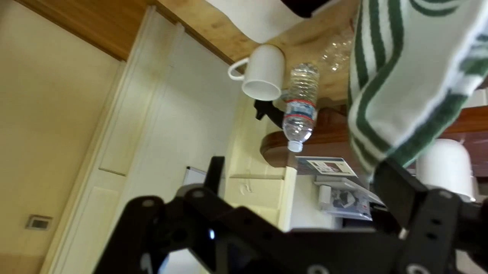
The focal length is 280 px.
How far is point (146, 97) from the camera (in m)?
1.688
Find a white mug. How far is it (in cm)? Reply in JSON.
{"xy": [264, 72], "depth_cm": 54.7}
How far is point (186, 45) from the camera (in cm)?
193.2
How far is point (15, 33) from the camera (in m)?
1.864
